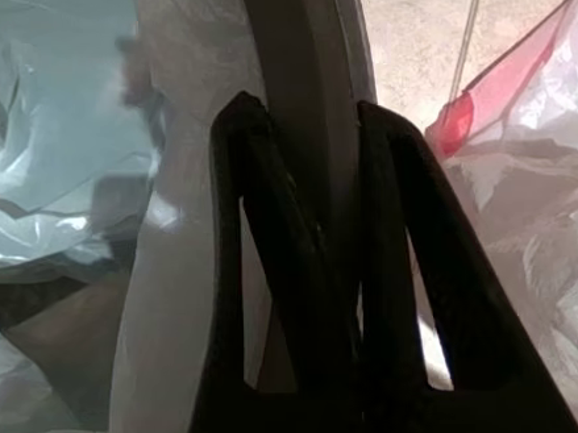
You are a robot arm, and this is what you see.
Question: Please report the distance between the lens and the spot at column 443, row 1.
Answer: approximately 0.356 m

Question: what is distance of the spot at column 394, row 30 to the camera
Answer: approximately 0.358 m

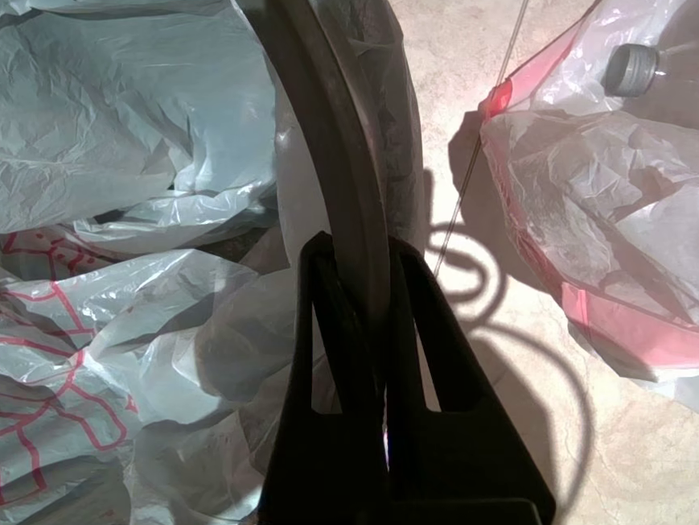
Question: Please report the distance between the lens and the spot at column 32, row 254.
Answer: approximately 0.248 m

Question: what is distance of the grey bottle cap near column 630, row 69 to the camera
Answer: approximately 0.298 m

